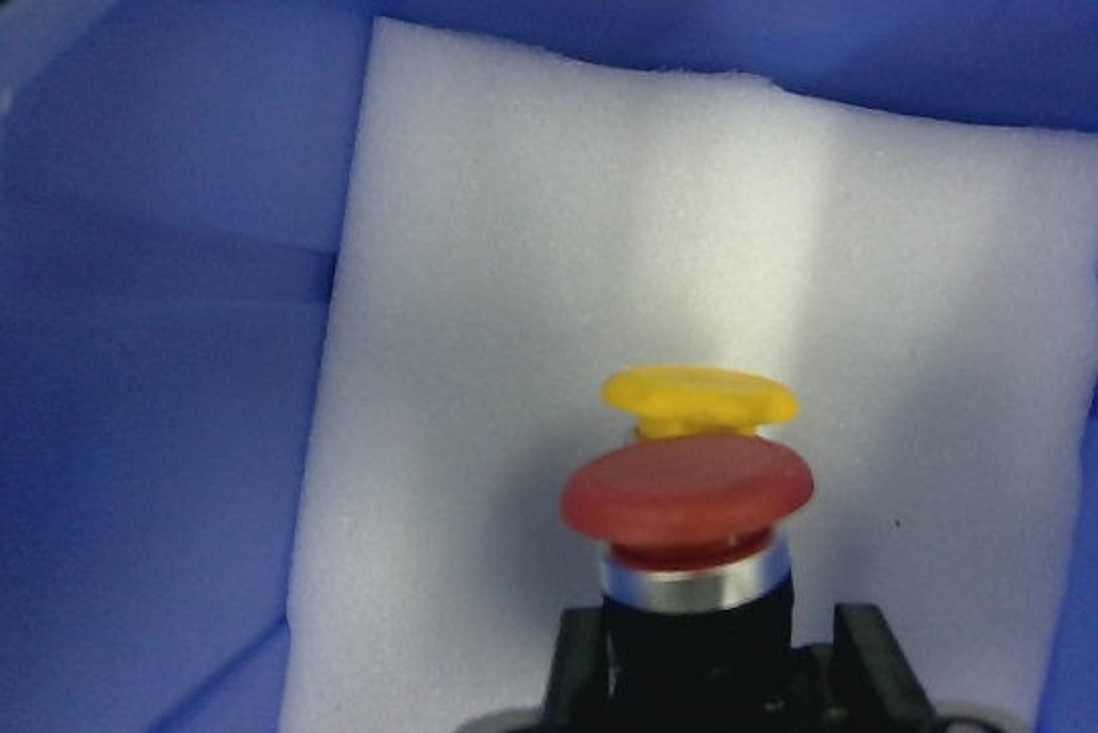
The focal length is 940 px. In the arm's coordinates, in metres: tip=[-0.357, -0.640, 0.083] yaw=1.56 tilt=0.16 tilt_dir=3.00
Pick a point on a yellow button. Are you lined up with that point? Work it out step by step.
Yellow button: at (679, 402)
Going straight down, the gripper lands at: (719, 661)
Error right in the image: about -0.005 m
Error up in the image: about 0.043 m
Image right, in the arm's axes = (cos(yaw), sin(yaw)) = (cos(1.56), sin(1.56)) = (0.011, 1.000)
Image up, in the arm's axes = (-sin(yaw), cos(yaw)) = (-1.000, 0.011)
Move = error right * image right + error up * image up = -0.005 * (0.011, 1.000) + 0.043 * (-1.000, 0.011) = (-0.043, -0.005) m
Target = tip + move = (-0.357, -0.640) + (-0.043, -0.005) = (-0.400, -0.645) m
Distance to move = sqrt((-0.043)^2 + (-0.005)^2) = 0.043 m
Lined up (within 0.02 m)? 0.043 >= 0.02, so no
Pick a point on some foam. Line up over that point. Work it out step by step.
Foam: at (562, 223)
Going straight down, the gripper lands at: (719, 661)
Error right in the image: about -0.029 m
Error up in the image: about 0.083 m
Image right, in the arm's axes = (cos(yaw), sin(yaw)) = (cos(1.56), sin(1.56)) = (0.011, 1.000)
Image up, in the arm's axes = (-sin(yaw), cos(yaw)) = (-1.000, 0.011)
Move = error right * image right + error up * image up = -0.029 * (0.011, 1.000) + 0.083 * (-1.000, 0.011) = (-0.083, -0.028) m
Target = tip + move = (-0.357, -0.640) + (-0.083, -0.028) = (-0.440, -0.668) m
Distance to move = sqrt((-0.083)^2 + (-0.028)^2) = 0.088 m
Lined up before moving (within 0.02 m)? 0.088 >= 0.02, so no
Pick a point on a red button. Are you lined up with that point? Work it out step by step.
Red button: at (675, 499)
Going straight down, the gripper lands at: (719, 661)
Error right in the image: about -0.008 m
Error up in the image: about 0.030 m
Image right, in the arm's axes = (cos(yaw), sin(yaw)) = (cos(1.56), sin(1.56)) = (0.011, 1.000)
Image up, in the arm's axes = (-sin(yaw), cos(yaw)) = (-1.000, 0.011)
Move = error right * image right + error up * image up = -0.008 * (0.011, 1.000) + 0.030 * (-1.000, 0.011) = (-0.030, -0.008) m
Target = tip + move = (-0.357, -0.640) + (-0.030, -0.008) = (-0.387, -0.648) m
Distance to move = sqrt((-0.030)^2 + (-0.008)^2) = 0.031 m
Lined up (within 0.02 m)? 0.031 >= 0.02, so no
